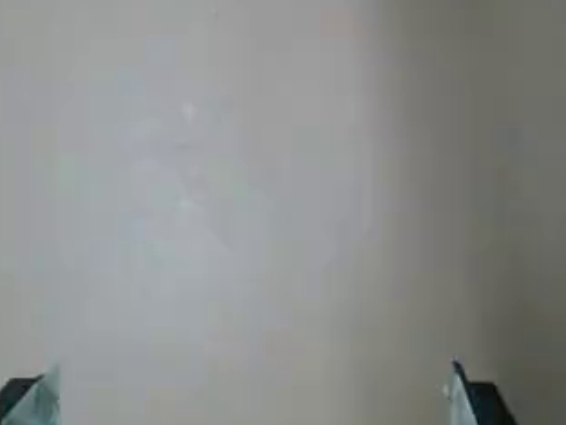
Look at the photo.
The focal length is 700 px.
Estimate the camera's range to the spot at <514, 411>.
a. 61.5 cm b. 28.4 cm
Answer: a.
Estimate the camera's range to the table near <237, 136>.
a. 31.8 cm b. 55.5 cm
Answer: b.
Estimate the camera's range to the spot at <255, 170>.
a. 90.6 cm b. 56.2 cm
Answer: b.
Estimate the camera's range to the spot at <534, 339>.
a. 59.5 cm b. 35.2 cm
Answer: a.
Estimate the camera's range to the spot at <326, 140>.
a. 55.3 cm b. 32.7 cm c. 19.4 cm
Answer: a.
